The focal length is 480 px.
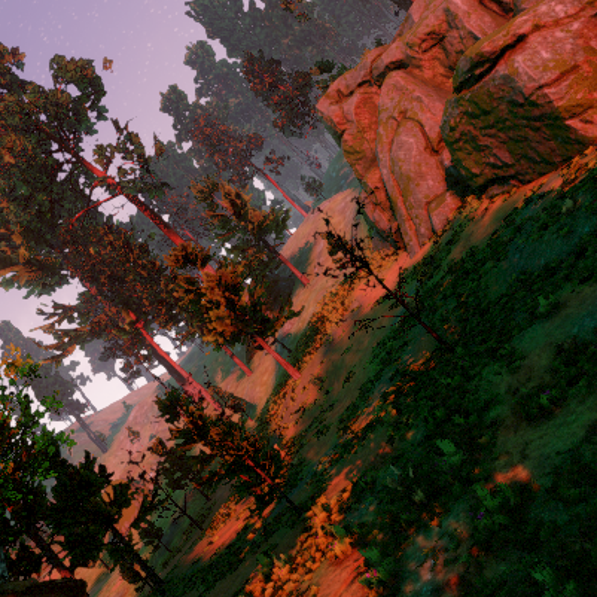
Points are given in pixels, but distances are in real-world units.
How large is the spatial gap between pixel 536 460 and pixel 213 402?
50.7m

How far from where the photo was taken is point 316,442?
757 inches

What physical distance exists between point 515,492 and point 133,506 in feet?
165

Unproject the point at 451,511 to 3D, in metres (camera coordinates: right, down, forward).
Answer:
(2.43, 3.47, 7.96)

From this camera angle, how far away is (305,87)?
207ft

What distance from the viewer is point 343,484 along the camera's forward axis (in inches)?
520

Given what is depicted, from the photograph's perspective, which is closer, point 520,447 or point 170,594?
point 520,447

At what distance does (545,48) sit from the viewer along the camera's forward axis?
16.5 metres

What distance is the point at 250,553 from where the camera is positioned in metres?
14.5

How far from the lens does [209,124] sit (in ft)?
252

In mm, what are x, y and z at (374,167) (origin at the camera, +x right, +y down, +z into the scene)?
(4672, -8387, 32026)

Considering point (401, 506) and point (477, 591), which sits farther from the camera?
point (401, 506)

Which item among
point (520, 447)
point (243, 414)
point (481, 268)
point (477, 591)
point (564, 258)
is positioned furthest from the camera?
point (243, 414)

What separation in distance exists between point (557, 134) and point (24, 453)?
30.1m

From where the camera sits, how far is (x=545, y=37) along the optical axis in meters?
16.6

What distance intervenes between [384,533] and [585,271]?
716 cm

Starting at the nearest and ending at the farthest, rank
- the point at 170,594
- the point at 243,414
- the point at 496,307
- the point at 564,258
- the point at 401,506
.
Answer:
the point at 401,506
the point at 564,258
the point at 496,307
the point at 170,594
the point at 243,414

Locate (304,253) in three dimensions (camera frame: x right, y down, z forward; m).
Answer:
(0.39, -5.53, 61.17)

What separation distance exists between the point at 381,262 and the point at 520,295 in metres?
18.5

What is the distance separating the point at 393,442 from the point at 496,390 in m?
3.23

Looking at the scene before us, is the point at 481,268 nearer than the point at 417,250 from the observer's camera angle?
Yes

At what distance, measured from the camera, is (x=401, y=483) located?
356 inches

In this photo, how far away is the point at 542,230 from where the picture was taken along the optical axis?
45.6 feet
